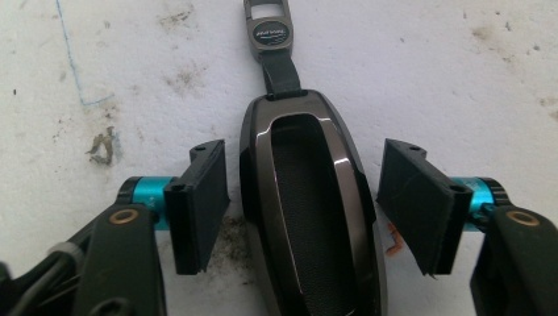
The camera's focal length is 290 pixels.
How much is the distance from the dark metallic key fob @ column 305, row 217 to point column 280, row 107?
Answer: approximately 3.7 cm
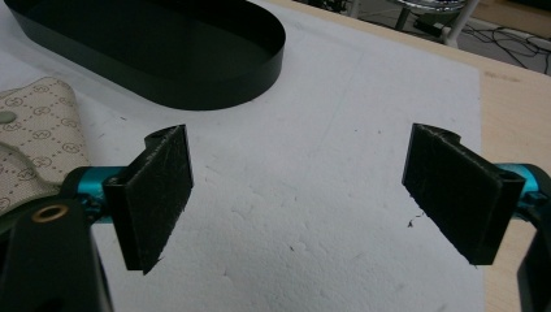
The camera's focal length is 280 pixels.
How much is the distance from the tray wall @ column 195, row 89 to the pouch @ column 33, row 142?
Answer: approximately 10.5 cm
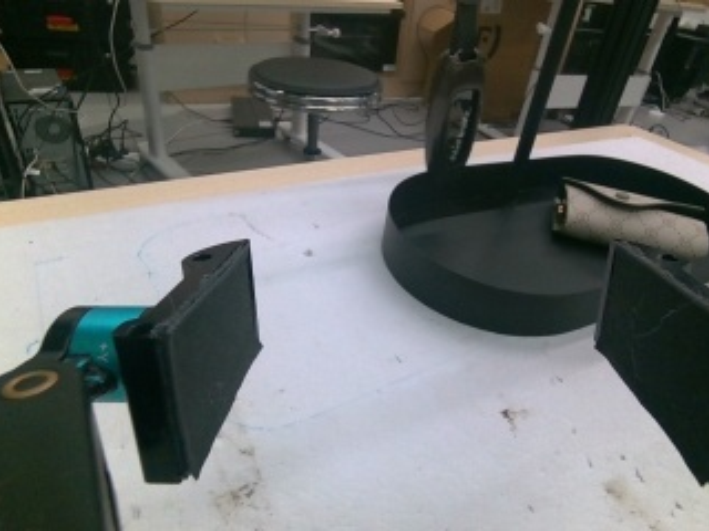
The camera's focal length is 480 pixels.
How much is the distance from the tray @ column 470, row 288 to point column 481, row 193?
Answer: approximately 16.0 cm
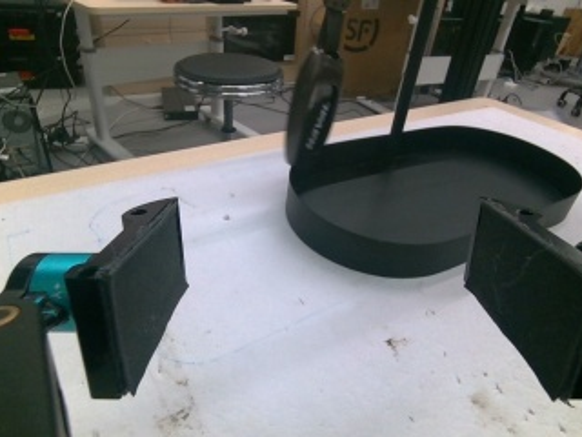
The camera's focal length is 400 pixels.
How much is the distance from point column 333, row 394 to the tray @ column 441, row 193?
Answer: approximately 24.6 cm
